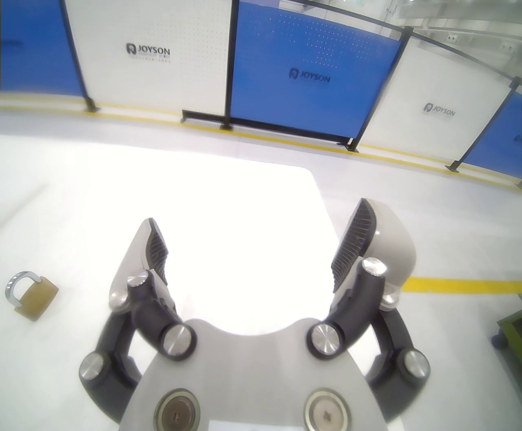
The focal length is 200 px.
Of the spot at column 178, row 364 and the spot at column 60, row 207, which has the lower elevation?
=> the spot at column 60, row 207
